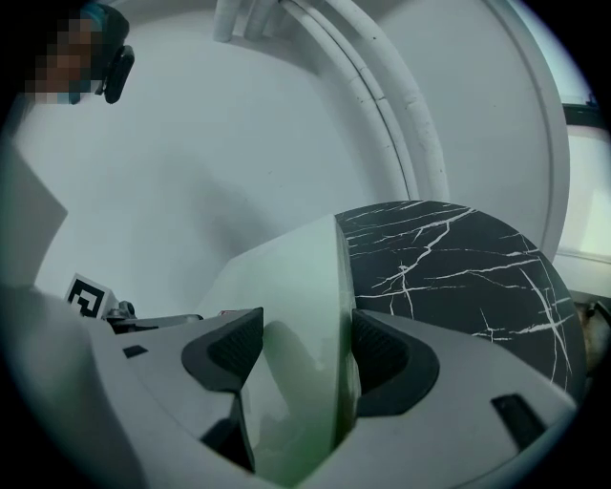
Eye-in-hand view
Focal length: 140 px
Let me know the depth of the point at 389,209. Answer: It's about 0.37 m away.
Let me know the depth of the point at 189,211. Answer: It's about 0.45 m away.
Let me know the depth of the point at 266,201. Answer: It's about 0.59 m away.
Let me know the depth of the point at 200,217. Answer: It's about 0.47 m away.
